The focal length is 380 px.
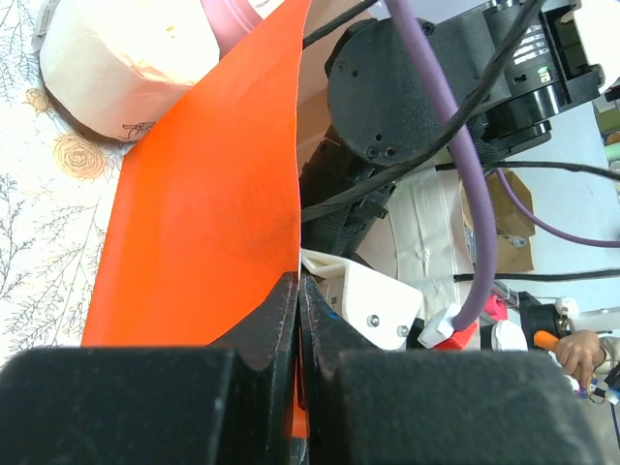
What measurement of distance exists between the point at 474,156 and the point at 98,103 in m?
0.28

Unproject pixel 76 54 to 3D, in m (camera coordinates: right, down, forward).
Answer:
(-0.166, -0.133, 0.275)

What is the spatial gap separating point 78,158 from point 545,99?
0.35m

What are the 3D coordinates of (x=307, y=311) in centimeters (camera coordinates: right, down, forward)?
(0.1, 2.0, 10.0)

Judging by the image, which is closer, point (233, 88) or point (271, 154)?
point (271, 154)

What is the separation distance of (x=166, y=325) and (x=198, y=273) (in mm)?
41

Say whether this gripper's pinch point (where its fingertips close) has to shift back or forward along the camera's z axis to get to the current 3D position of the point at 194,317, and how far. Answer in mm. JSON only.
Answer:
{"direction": "forward", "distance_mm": 46}

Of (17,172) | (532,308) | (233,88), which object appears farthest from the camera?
(532,308)

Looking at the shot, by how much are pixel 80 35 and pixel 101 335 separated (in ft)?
0.71

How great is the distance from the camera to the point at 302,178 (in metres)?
0.24

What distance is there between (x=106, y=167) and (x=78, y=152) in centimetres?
2.5

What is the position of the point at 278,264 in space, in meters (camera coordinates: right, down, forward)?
(-0.010, 0.012, 0.155)

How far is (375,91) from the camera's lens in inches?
5.57

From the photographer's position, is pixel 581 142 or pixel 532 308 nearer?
pixel 532 308

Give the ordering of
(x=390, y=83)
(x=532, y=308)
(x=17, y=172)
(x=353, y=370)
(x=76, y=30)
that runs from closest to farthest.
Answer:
(x=353, y=370), (x=390, y=83), (x=76, y=30), (x=17, y=172), (x=532, y=308)

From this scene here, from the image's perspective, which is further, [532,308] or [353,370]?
[532,308]

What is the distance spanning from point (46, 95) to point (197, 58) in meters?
0.14

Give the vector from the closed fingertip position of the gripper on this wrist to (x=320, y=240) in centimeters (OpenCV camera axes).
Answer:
(1.2, -1.5, 7.7)

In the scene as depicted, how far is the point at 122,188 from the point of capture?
33.6 cm

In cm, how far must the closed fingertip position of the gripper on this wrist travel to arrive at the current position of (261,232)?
3.2

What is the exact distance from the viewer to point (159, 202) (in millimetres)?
265

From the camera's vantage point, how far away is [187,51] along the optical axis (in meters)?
0.30

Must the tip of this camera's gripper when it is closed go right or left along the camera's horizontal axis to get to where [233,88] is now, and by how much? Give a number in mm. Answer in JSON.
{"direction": "left", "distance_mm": 36}

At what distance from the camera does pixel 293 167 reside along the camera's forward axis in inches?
6.22

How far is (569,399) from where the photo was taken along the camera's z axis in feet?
0.10

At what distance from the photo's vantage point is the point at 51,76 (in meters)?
0.30

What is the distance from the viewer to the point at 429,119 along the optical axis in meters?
0.14
